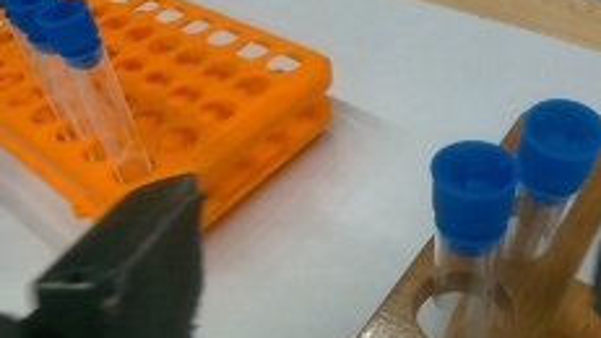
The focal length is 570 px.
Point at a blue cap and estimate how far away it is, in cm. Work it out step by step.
Location: (563, 139)
Opposite edges: (563, 100), (563, 198)
Size in the image = 198 − 100 = 98 px
True size ≈ 2.0 cm
Distance = focal length × true size ÷ size in the image = 570 × 2.0 ÷ 98 = 11.6 cm
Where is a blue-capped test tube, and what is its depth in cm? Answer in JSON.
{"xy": [66, 19], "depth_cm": 17.4}
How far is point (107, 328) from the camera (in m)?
0.065
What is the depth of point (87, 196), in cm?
24.0
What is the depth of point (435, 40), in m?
0.362
